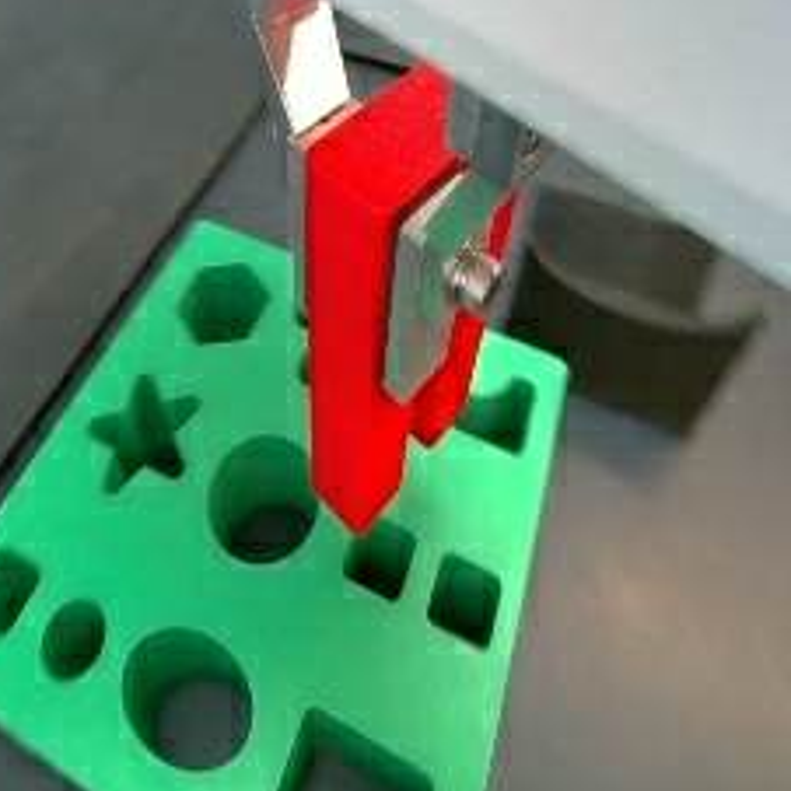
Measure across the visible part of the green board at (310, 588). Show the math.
Physical size ≈ 23.1 cm
Edges: (23, 476), (506, 665)
Apparent size = sqrt((506 - 23)^2 + (665 - 476)^2) = 519 px
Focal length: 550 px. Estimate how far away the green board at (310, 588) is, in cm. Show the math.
Distance from the camera = focal length * physical size / apparent size = 550 * 23.1 / 519 = 24.5 cm
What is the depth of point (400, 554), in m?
0.26
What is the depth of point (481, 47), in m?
0.07
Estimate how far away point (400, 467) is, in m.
0.19
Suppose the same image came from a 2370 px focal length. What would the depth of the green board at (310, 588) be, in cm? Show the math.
Distance from the camera = focal length * physical size / apparent size = 2370 * 23.1 / 519 = 105.5 cm
